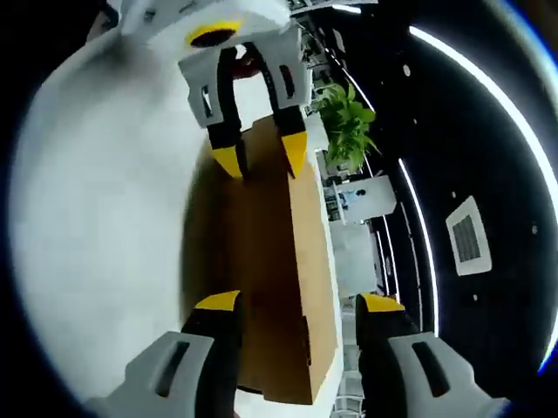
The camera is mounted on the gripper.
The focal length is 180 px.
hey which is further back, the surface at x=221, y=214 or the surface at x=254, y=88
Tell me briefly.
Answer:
The surface at x=254, y=88, I'd say.
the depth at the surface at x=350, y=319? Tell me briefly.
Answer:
Depth: 103.7 cm.
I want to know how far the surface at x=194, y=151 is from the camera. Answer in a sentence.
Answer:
That's 17.9 cm.
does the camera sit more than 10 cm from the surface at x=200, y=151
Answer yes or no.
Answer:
yes
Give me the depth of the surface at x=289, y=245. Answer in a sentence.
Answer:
The camera is 14.1 cm from the surface at x=289, y=245.
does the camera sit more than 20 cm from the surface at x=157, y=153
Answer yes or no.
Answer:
no
